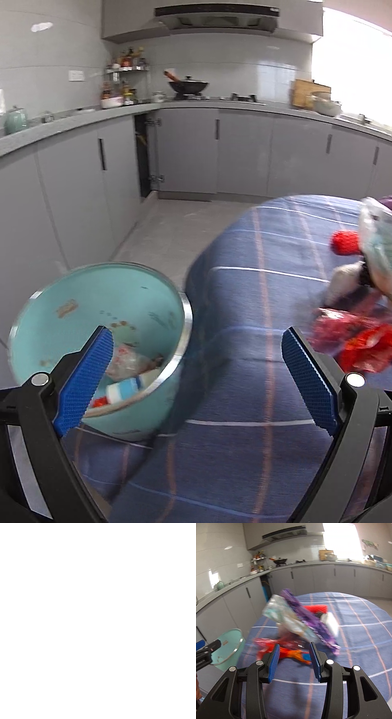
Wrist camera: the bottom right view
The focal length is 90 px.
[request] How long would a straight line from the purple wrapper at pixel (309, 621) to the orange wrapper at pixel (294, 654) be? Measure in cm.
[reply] 8.5 centimeters
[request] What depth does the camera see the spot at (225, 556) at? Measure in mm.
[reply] 1011 millimeters
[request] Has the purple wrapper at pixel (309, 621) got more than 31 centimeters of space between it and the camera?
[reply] no
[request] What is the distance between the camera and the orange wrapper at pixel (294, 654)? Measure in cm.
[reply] 20.2 centimeters
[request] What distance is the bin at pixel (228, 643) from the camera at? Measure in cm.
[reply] 40.6 centimeters
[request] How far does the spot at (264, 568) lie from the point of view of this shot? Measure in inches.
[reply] 80.3 inches
